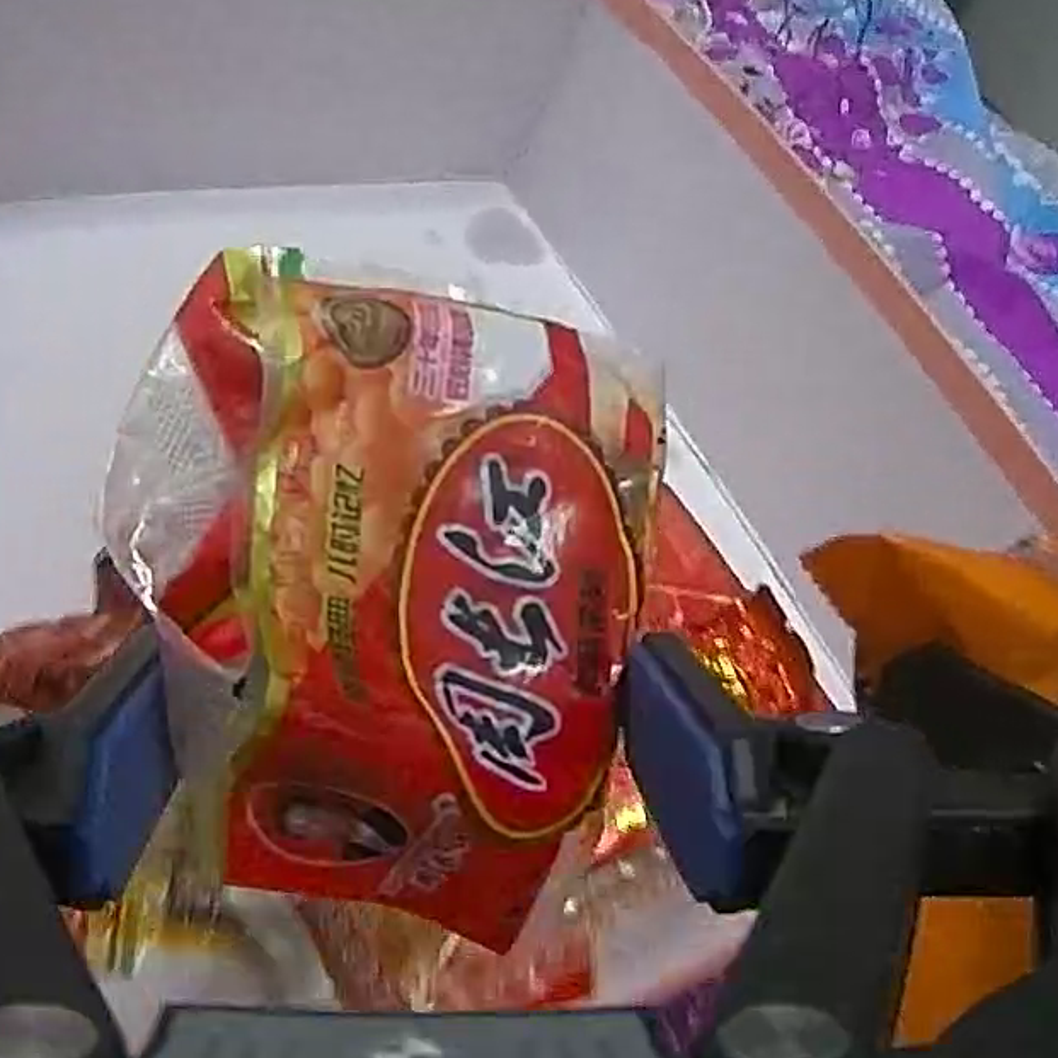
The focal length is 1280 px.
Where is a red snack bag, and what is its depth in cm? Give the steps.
Location: (380, 503)
Edge pixels: (318, 897), (413, 291)
Size in pixels = sqrt((413 - 318)**2 + (897 - 291)**2) = 613 px
Actual size ~ 7.5 cm
Distance from the camera = focal length * actual size / size in pixels = 1280 * 7.5 / 613 = 15.7 cm
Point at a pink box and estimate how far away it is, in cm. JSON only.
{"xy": [106, 104], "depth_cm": 43.4}
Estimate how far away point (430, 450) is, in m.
0.151
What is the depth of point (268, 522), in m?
0.143
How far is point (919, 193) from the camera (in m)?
0.683
